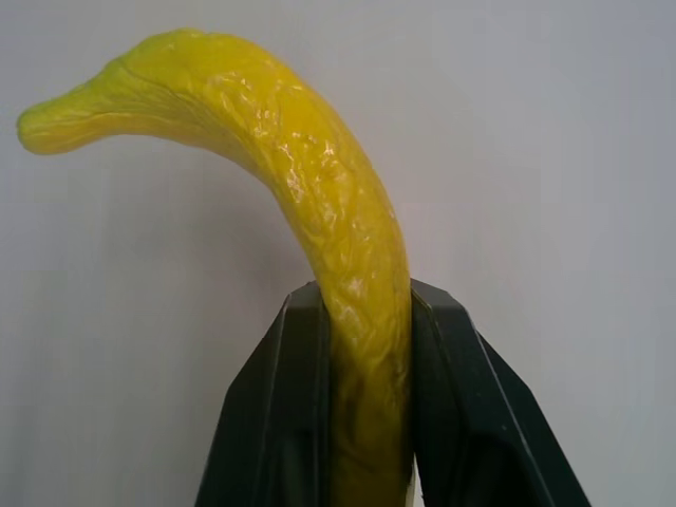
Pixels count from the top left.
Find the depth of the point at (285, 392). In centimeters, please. approx. 5.8 centimeters
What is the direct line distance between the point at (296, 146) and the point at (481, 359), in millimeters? approx. 47 millimeters
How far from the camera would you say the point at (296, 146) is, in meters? approx. 0.075 meters
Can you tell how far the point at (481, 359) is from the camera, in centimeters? approx. 6.2 centimeters
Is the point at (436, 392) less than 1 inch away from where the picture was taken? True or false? false
